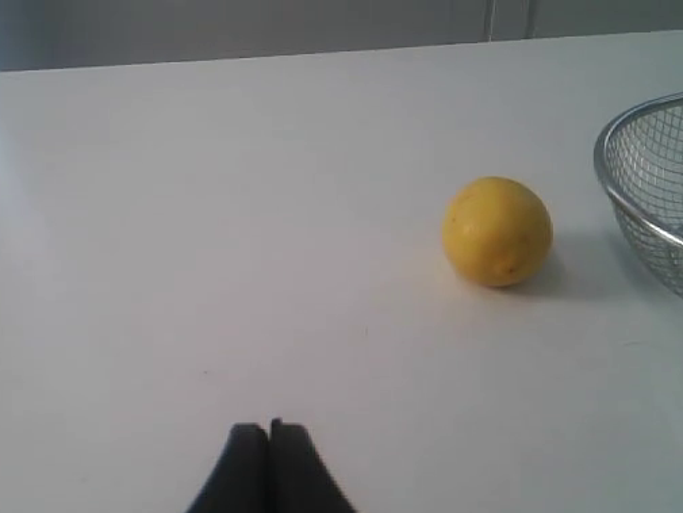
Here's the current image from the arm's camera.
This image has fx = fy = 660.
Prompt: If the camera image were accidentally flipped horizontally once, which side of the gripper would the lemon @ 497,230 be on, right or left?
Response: left

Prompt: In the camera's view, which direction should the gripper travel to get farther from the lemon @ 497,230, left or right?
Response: left

